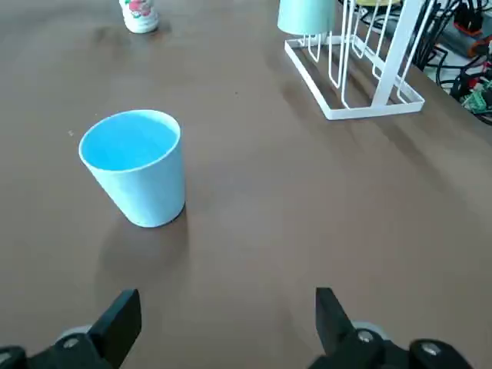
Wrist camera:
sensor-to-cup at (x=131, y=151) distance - 11in
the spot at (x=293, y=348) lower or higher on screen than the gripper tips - lower
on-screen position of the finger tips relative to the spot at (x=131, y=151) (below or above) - below
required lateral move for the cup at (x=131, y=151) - left
